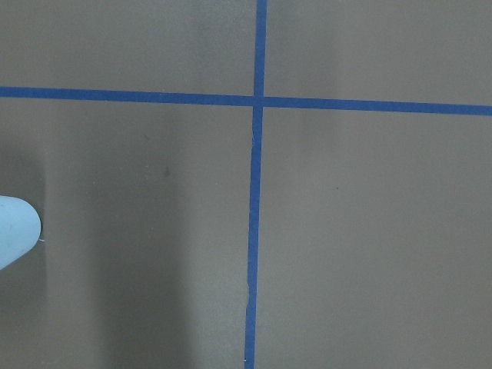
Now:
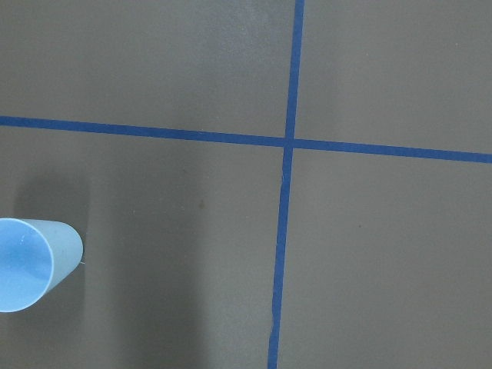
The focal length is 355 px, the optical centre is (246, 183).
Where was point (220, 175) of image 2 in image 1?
[185, 140]
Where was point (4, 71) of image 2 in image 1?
out of view
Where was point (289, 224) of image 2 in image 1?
[262, 189]
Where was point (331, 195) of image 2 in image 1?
[306, 156]
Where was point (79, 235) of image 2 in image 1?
[36, 211]
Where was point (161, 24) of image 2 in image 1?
out of view
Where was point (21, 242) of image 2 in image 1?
out of view
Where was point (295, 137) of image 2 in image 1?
[265, 94]
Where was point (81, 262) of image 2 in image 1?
[40, 239]
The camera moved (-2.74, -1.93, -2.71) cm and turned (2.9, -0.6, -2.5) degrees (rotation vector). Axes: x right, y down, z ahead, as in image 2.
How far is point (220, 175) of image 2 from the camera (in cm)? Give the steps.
Same point in image 1: (185, 140)
Lens distortion: small
Without the rotation = (185, 140) rotated by (-2.9, 0.6, 2.5) degrees = (191, 156)
Disparity in x = 191 − 220 = -29 px
Pixels from centre = 191 − 246 = -55 px
Depth = (focal length × move right − pixels from centre × move ahead) ÷ disparity = (355 × (-2.74) − (-55) × (-2.71)) ÷ (-29) = (-972.7 − 149.05) ÷ (-29) = -1121.75 ÷ (-29) = 38.7 cm
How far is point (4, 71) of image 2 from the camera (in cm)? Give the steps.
Same point in image 1: out of view, so can't triangulate
Depth ≈ 37.6 cm
